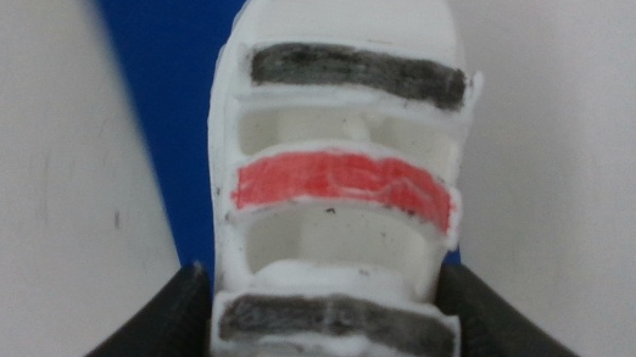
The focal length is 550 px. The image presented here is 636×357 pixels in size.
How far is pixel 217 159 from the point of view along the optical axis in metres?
0.12

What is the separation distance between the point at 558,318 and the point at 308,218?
0.17m

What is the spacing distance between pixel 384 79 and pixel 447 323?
4.6 centimetres

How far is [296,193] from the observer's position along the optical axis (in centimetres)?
9.3

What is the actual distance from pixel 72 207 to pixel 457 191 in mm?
131

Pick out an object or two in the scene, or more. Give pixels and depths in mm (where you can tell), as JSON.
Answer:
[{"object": "mat", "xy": [162, 91]}, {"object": "shoe", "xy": [345, 177], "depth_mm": 94}]

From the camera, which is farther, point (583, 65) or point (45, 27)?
point (583, 65)

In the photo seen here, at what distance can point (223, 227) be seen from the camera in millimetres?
98

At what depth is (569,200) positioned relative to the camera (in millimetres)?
215

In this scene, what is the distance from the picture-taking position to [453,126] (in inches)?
4.21

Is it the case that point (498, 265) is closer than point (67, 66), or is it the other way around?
point (67, 66)

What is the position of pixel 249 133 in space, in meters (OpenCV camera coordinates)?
(-0.013, -0.008, 0.100)

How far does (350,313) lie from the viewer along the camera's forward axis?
0.281 ft

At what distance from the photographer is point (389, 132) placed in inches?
4.04

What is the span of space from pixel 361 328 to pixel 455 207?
0.13m

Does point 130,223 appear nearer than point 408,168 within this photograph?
No

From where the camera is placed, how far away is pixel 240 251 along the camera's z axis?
0.09m

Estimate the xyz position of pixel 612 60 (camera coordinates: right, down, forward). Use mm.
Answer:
(105, -42, 204)
